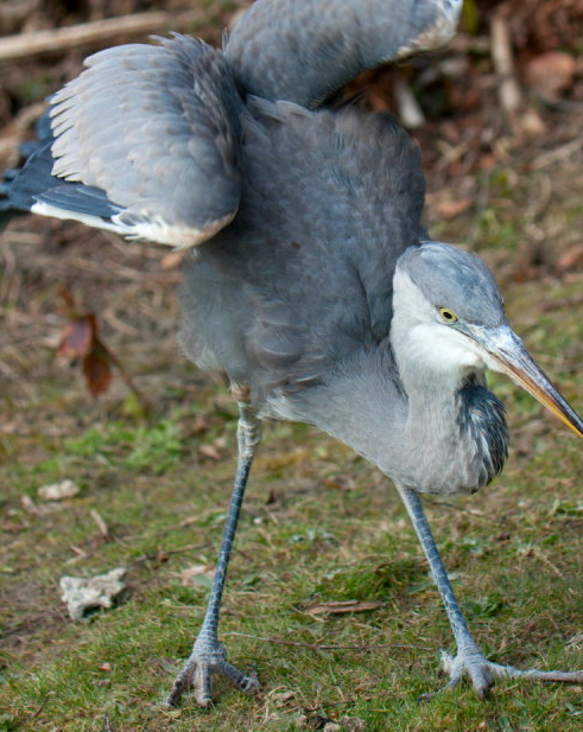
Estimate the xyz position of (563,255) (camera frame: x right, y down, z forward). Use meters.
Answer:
(1.73, -0.70, 7.42)

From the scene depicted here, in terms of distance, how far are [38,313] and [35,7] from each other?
2.65 meters

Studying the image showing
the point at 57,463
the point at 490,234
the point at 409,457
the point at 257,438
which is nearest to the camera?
the point at 409,457

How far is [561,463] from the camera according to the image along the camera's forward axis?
555 centimetres

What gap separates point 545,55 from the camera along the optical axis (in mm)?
8769

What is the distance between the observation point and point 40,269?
8036 millimetres

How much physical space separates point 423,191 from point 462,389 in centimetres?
117

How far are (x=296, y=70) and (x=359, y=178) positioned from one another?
0.58 metres

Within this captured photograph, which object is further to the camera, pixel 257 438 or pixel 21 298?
pixel 21 298

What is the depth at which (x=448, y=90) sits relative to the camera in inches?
350

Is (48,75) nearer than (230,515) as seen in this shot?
No

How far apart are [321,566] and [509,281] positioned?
2.99 meters

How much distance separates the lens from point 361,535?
526 centimetres

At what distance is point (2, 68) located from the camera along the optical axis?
8798mm

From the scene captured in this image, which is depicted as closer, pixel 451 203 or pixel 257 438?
pixel 257 438

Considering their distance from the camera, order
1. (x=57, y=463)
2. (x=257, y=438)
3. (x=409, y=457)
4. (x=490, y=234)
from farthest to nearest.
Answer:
(x=490, y=234)
(x=57, y=463)
(x=257, y=438)
(x=409, y=457)

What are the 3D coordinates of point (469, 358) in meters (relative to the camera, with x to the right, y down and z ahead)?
(0.57, -0.02, 3.76)

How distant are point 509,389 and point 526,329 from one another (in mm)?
518

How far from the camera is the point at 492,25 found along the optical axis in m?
8.82

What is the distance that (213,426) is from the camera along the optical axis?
652cm

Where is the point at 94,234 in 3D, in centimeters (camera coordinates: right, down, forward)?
(-142, -95, 845)

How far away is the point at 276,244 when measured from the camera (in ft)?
14.1

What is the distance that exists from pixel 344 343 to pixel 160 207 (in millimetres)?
890
